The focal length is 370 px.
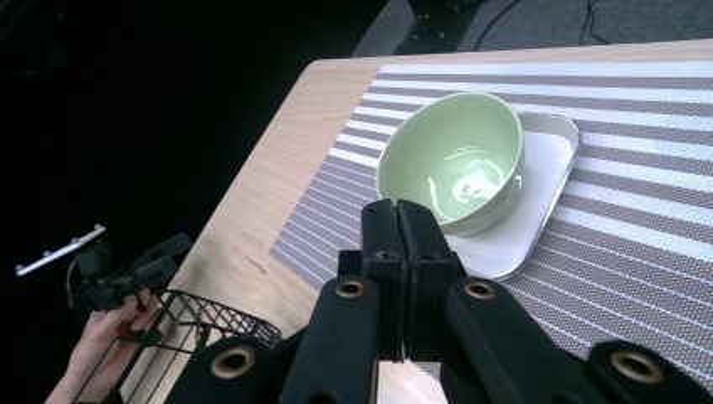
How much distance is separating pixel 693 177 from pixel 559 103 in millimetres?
116

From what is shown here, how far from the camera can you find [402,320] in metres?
0.082

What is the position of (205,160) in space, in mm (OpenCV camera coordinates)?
(-483, -137, 1180)

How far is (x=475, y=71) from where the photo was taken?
0.396 metres

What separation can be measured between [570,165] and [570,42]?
3.971ft

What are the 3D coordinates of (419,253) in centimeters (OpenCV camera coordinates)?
(1.4, 1.1, 8.0)

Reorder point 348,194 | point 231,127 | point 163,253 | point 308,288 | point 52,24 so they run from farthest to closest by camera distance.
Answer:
point 231,127, point 52,24, point 163,253, point 348,194, point 308,288

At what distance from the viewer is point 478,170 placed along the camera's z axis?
321 mm

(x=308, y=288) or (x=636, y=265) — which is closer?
(x=636, y=265)

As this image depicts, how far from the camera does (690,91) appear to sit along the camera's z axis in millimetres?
261

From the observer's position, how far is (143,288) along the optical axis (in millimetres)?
453

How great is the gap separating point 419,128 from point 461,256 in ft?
0.384

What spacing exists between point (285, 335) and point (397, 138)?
0.236 metres

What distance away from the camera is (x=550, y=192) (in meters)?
0.284

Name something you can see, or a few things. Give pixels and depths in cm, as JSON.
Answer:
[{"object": "bowl", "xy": [454, 160], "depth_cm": 33.5}]

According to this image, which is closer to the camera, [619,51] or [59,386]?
[619,51]

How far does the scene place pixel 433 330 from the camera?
0.081 metres

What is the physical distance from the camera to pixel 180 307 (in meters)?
0.532
